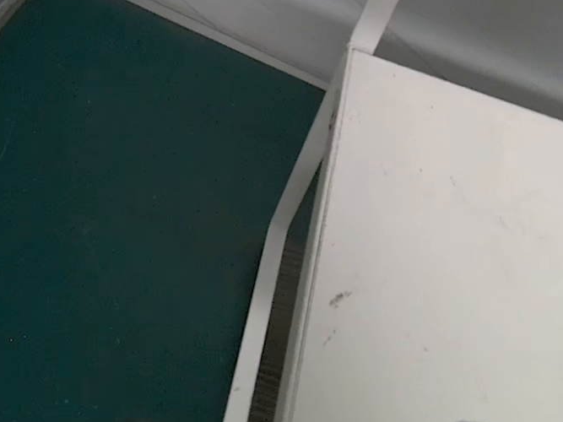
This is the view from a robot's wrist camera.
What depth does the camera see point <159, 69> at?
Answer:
I'd estimate 42.2cm.
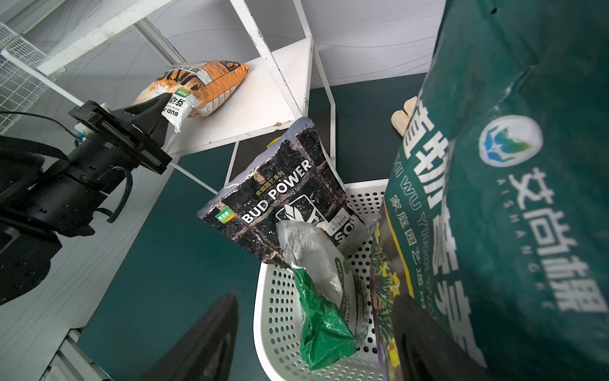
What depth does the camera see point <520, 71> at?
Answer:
I'd estimate 7.0cm.
